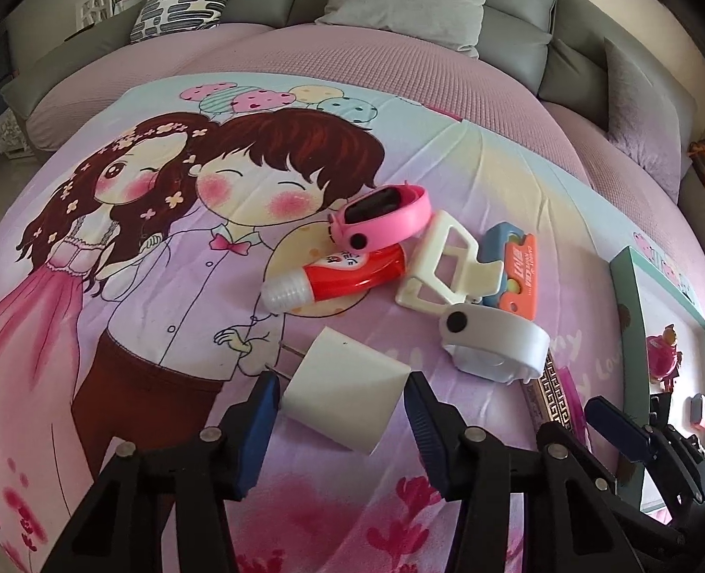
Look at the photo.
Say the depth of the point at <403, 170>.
20.8 centimetres
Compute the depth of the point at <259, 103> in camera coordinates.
23.5 centimetres
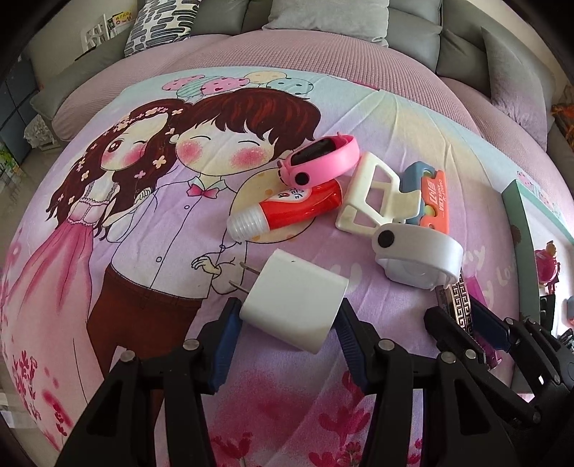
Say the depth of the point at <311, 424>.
9.1 centimetres
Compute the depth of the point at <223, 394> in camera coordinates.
9.7 centimetres
